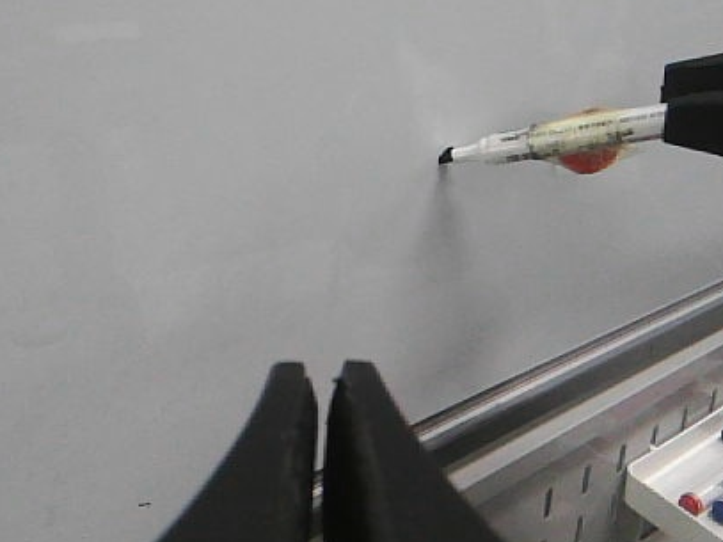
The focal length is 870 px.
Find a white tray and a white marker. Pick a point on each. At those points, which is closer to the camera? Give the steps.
White tray: at (691, 459), depth: about 67.1 cm
White marker: at (594, 130), depth: about 38.1 cm
Depths: 38.1 < 67.1
Closer: white marker
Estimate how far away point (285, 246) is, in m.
0.370
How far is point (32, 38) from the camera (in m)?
0.283
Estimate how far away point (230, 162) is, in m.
0.341
